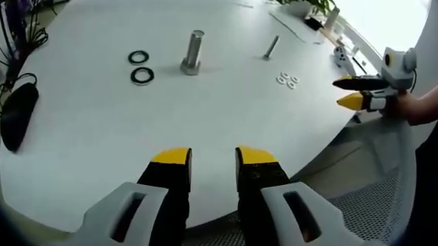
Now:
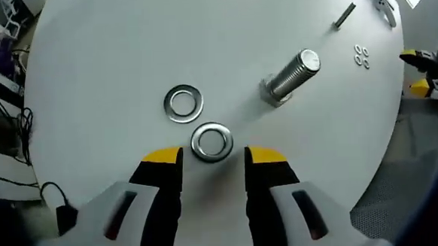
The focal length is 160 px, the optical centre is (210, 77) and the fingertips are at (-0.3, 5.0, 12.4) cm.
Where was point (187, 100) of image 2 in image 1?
[140, 58]
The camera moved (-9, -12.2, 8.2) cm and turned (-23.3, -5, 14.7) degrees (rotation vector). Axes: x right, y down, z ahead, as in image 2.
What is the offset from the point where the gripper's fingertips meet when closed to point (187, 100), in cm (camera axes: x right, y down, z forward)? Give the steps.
In image 1: (140, 58)
Lens distortion: small
Corrected for the turn = (140, 58) rotated by (23.3, 5, -14.7) degrees = (138, 7)
Disparity in y = 7 - 100 = -93 px
Pixels from centre = 7 - 77 = -70 px
Depth = (focal length * move down - pixels from centre * move ahead) / disparity = (160 * (-12.2) - (-70) * 8.2) / (-93) = (-1952 - (-574)) / (-93) = -1378 / (-93) = 14.8 cm
Right of the camera = (x - centre x) * depth / focal length = (187 - 210) * 14.8 / 160 = -2.1 cm
Down from the camera = (y - centre y) * depth / focal length = (100 - 77) * 14.8 / 160 = 2.1 cm
Offset = (right, down, depth) - fingertips = (-2.1, 2.1, 14.8) - (-0.3, 5.0, 12.4) = (-1.8, -2.9, 2.4) cm
Would closing now pinch that exact spot? no
